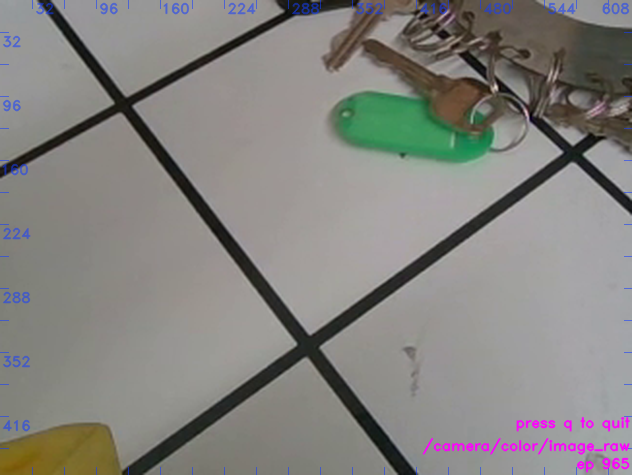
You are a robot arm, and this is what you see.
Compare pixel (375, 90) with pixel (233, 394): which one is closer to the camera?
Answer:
Pixel (233, 394).
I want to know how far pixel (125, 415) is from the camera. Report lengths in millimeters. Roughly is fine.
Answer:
199 millimeters.
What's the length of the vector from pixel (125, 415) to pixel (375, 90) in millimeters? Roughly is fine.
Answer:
122 millimeters.
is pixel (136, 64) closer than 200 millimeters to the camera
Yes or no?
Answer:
No.
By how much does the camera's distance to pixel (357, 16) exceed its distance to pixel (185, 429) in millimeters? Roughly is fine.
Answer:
61 millimeters.
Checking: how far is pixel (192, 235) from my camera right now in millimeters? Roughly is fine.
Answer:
222 millimeters.
